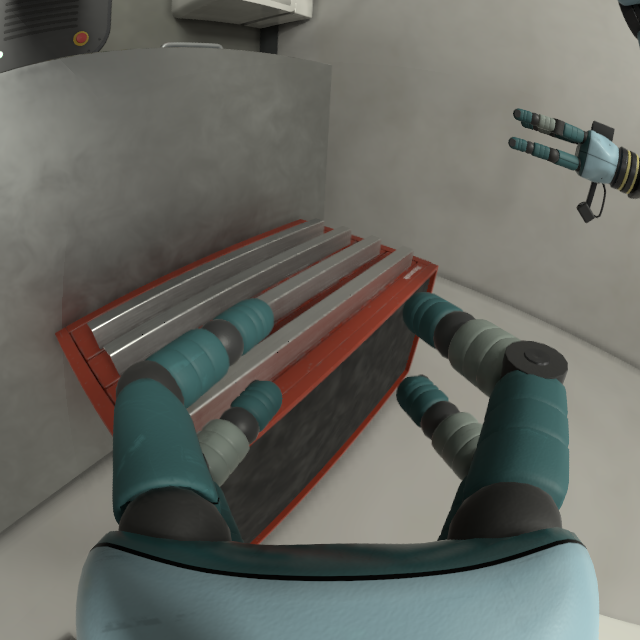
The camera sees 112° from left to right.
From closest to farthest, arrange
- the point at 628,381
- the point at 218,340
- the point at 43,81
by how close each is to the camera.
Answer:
the point at 218,340, the point at 43,81, the point at 628,381

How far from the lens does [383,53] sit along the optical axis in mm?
925

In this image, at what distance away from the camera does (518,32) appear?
0.615 m

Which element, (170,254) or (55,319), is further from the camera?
(170,254)

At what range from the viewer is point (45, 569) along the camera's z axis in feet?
1.069

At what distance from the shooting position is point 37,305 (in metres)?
0.357

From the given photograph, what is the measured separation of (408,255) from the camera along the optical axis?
570mm

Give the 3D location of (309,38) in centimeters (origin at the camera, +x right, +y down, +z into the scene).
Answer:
(-4.5, -120.5, 104.2)

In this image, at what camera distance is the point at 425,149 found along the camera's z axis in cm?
104.4

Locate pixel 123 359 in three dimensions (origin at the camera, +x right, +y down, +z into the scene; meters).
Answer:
(-0.233, 0.047, 0.340)

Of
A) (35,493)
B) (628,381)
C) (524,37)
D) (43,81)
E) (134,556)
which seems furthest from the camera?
(628,381)

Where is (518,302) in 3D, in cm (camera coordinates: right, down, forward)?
(75.1, -6.6, 108.6)

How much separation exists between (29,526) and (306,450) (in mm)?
618

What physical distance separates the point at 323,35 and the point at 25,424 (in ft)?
5.188

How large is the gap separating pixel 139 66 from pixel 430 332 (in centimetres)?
52.6

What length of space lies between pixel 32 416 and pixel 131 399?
0.572 metres

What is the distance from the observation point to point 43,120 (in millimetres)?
259

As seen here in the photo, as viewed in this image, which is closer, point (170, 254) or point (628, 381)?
point (170, 254)

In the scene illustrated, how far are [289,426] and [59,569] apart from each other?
0.553m

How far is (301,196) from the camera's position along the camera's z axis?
2.468ft

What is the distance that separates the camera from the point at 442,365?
0.847 meters

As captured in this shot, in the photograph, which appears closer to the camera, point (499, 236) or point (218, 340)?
point (218, 340)

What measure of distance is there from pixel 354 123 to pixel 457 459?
135.6 cm
